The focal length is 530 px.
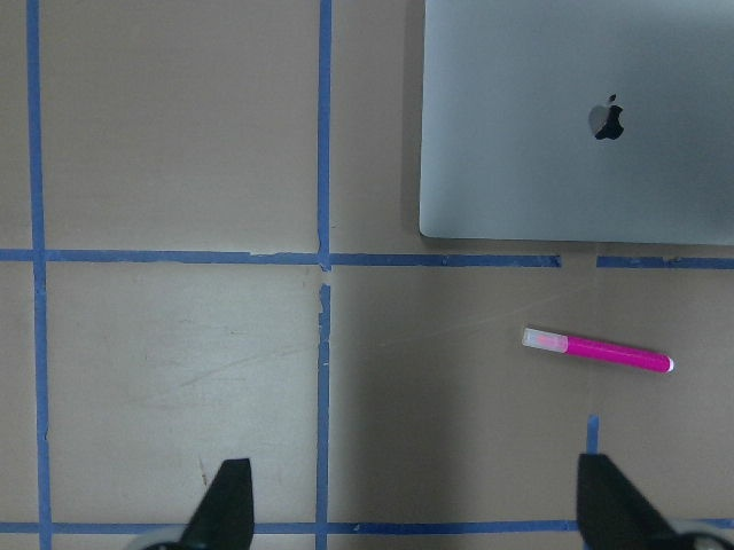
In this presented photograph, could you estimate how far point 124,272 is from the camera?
0.454 m

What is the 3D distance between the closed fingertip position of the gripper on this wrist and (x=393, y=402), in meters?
0.315

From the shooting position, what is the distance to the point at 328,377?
467 millimetres

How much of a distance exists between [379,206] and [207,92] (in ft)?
0.567

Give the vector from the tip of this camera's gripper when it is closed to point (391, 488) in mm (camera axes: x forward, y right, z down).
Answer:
(316, 7, 132)

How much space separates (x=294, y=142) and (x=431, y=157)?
0.384ft

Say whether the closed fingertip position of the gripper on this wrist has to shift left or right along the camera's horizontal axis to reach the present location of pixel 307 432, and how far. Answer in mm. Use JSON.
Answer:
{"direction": "left", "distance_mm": 67}

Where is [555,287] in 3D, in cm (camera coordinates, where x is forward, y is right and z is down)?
(46.7, 16.3, 0.9)

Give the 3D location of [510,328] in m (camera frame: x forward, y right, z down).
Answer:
(0.469, 0.124, 0.045)

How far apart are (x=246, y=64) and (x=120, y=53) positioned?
0.103 m

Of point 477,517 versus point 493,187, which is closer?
point 493,187

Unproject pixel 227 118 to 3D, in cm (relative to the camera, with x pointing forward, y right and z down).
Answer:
(44.8, -12.0, -13.4)

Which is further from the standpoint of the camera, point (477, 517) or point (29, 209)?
point (477, 517)

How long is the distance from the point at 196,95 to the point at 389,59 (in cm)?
16.4

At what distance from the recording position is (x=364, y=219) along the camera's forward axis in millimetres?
458

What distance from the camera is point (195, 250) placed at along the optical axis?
0.455m

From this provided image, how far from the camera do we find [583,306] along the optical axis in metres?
0.470

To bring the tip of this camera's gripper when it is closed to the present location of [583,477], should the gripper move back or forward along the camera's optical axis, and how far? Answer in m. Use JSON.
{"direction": "back", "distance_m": 0.020}

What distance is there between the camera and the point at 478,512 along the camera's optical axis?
1.576ft

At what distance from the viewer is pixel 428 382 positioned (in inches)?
18.52

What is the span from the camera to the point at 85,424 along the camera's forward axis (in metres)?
0.463

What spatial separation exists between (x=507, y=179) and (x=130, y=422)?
1.271ft

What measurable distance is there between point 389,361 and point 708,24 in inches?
15.49

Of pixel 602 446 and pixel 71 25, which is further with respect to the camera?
pixel 602 446

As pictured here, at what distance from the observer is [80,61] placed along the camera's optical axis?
44.0 centimetres
